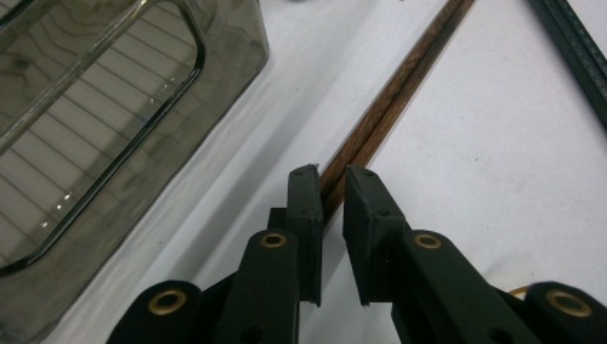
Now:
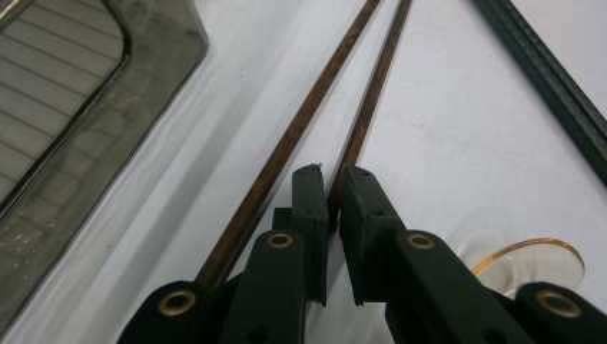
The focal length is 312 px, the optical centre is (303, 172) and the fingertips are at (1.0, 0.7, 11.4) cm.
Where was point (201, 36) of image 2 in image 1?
[263, 47]
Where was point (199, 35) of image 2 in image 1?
[262, 45]
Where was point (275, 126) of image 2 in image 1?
[328, 144]
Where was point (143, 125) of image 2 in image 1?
[202, 130]
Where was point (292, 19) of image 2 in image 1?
[354, 35]
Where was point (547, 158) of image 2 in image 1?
[605, 207]
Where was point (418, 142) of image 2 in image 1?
[471, 177]
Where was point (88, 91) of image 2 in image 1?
[163, 98]
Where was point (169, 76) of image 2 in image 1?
[231, 85]
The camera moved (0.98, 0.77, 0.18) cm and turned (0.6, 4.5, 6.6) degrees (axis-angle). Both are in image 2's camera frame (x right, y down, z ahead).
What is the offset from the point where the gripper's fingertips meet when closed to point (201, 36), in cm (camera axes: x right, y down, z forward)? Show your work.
In image 1: (263, 47)
Lens distortion: small
Without the rotation = (263, 47) rotated by (-0.6, -4.5, -6.6) degrees = (224, 56)
Shift in x = 224 - 201 = 23 px
Pixels from centre = 224 - 303 = -79 px
Depth = (focal length × move right - pixels from centre × move ahead) / shift = (312 × 0.98 - (-79) × 0.18) / 23 = (305.76 - (-14.22)) / 23 = 319.98 / 23 = 13.9 cm
Right of the camera = (x - centre x) × depth / focal length = (201 - 303) × 13.9 / 312 = -4.5 cm
Down from the camera = (y - centre y) × depth / focal length = (36 - 172) × 13.9 / 312 = -6.1 cm
Offset = (right, down, depth) - fingertips = (-4.5, -6.1, 13.9) - (1.0, 0.7, 11.4) = (-5.5, -6.8, 2.5) cm
If I closed now, would that point be between the fingertips? no
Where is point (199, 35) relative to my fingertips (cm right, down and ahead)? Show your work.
In image 1: (262, 45)
Lens distortion: small
Without the rotation = (262, 45) rotated by (-0.6, -4.5, -6.6) degrees = (223, 54)
Shift in x = 223 - 199 = 24 px
Pixels from centre = 223 - 303 = -80 px
Depth = (focal length × move right - pixels from centre × move ahead) / shift = (312 × 0.98 - (-80) × 0.18) / 24 = (305.76 - (-14.4)) / 24 = 320.16 / 24 = 13.3 cm
Right of the camera = (x - centre x) × depth / focal length = (199 - 303) × 13.3 / 312 = -4.4 cm
Down from the camera = (y - centre y) × depth / focal length = (35 - 172) × 13.3 / 312 = -5.8 cm
Offset = (right, down, depth) - fingertips = (-4.4, -5.8, 13.3) - (1.0, 0.7, 11.4) = (-5.4, -6.5, 1.9) cm
If I closed now, would that point be between the fingertips? no
